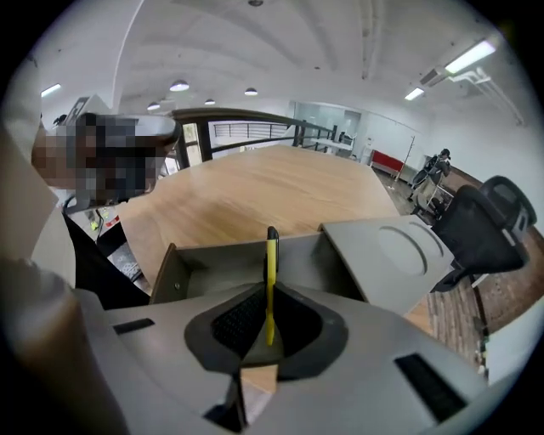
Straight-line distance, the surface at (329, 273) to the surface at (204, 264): 15.6 cm.
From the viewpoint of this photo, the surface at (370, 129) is 340.0 cm away.
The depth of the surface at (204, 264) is 14.2 cm.
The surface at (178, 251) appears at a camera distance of 12.4 cm.
